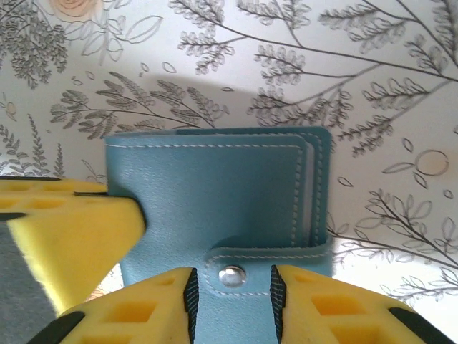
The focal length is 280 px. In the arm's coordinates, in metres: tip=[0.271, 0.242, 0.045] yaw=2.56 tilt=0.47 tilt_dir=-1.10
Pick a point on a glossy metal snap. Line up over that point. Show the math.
Glossy metal snap: pixel (231, 276)
Spot straight below the gripper: (244, 265)
Gap right in the image ~ -0.004 m
Gap up in the image ~ -0.004 m
Image right, in the arm's axes = (cos(yaw), sin(yaw)) = (cos(2.56), sin(2.56)) = (-0.836, 0.549)
Image up, in the arm's axes = (-sin(yaw), cos(yaw)) = (-0.549, -0.836)
Move = gap right * image right + gap up * image up = -0.004 * (-0.836, 0.549) + (-0.004) * (-0.549, -0.836) = (0.006, 0.001) m
Goal = tip + move = (0.271, 0.242) + (0.006, 0.001) = (0.277, 0.243) m
Distance to move = sqrt(0.006**2 + 0.001**2) = 0.006 m
Lined up before moving (within 0.02 m)? 0.006 < 0.02, so yes
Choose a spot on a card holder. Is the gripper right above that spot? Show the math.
Card holder: pixel (215, 208)
Spot straight below the gripper: (244, 265)
Gap right in the image ~ -0.012 m
Gap up in the image ~ 0.020 m
Image right, in the arm's axes = (cos(yaw), sin(yaw)) = (cos(2.56), sin(2.56)) = (-0.836, 0.549)
Image up, in the arm's axes = (-sin(yaw), cos(yaw)) = (-0.549, -0.836)
Move = gap right * image right + gap up * image up = -0.012 * (-0.836, 0.549) + 0.020 * (-0.549, -0.836) = (-0.001, -0.023) m
Goal = tip + move = (0.271, 0.242) + (-0.001, -0.023) = (0.270, 0.219) m
Distance to move = sqrt((-0.001)**2 + (-0.023)**2) = 0.023 m
Lined up (within 0.02 m)? 0.023 >= 0.02, so no
